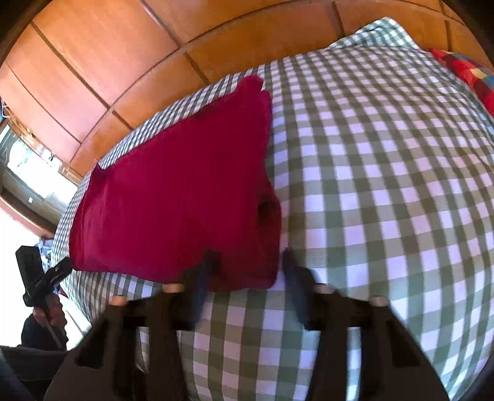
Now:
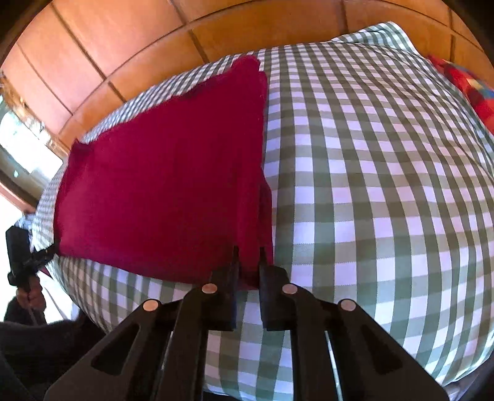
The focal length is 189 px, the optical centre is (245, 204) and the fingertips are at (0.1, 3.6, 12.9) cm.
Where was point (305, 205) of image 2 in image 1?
[315, 213]
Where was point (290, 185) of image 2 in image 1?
[299, 195]
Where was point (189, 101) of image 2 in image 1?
[198, 122]
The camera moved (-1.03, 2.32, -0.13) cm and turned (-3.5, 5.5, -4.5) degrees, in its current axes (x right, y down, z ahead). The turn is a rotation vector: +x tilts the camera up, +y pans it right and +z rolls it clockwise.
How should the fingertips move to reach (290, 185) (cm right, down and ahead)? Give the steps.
Match in image 1: (299, 195)
Lens distortion: small
Without the rotation = (299, 195) rotated by (3.5, -5.5, 4.5) degrees = (281, 187)
Shift in x = 281 - 290 = -9 px, too small to triangulate
Estimated depth ~ 15.5 cm
Right of the camera = (x - centre x) * depth / focal length = (290 - 245) * 15.5 / 189 = 3.7 cm
Down from the camera = (y - centre y) * depth / focal length = (185 - 204) * 15.5 / 189 = -1.6 cm
From the fingertips = (right, down, depth) - fingertips = (3.7, -1.6, 15.5) - (0.1, 3.6, 12.9) = (3.6, -5.2, 2.6) cm
Between the fingers? no
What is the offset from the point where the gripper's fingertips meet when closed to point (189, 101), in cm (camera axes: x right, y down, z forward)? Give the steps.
Match in image 1: (198, 122)
Lens distortion: too large to triangulate
Estimated depth ~ 23.3 cm
Right of the camera ~ -8.1 cm
Down from the camera ~ -14.8 cm
From the fingertips = (right, down, depth) - fingertips = (-8.1, -14.8, 23.3) - (0.1, 3.6, 12.9) = (-8.2, -18.4, 10.4) cm
Between the fingers? no
